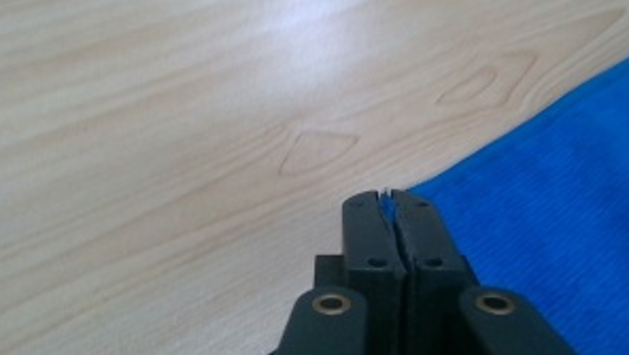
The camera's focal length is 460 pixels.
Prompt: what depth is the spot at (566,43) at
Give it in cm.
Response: 20.7 cm.

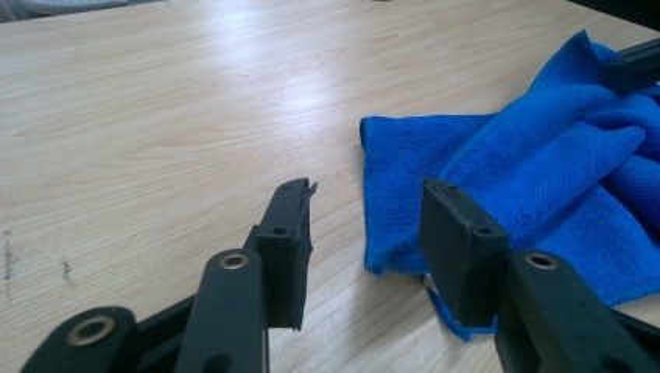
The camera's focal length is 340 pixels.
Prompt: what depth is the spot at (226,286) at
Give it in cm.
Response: 6.2 cm.

